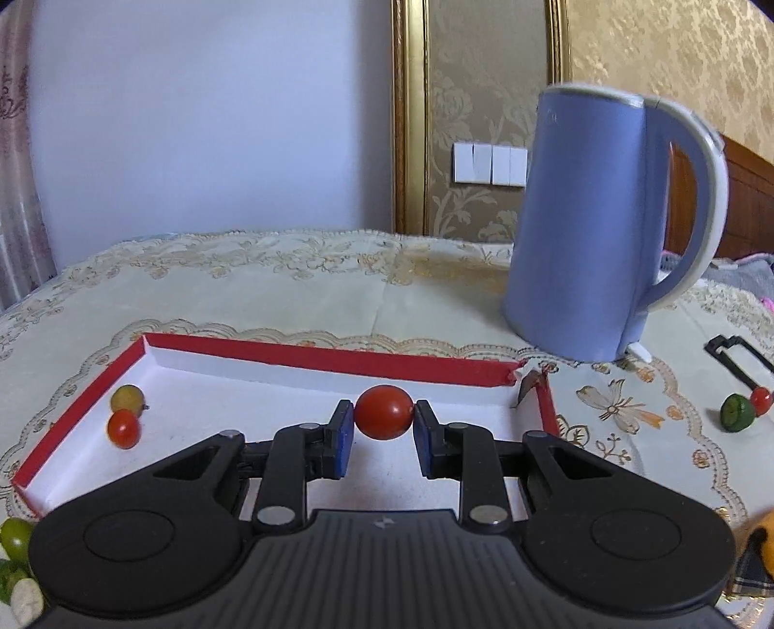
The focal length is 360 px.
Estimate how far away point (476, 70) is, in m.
0.62
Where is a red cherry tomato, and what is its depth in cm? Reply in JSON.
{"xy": [384, 411], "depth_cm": 12.9}
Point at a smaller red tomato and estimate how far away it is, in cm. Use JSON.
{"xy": [123, 427], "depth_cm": 19.2}
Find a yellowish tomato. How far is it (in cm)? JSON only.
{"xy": [127, 397], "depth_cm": 21.3}
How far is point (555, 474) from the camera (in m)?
0.07
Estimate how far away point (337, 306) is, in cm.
36.8
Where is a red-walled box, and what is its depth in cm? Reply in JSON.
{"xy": [309, 355], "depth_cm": 24.8}
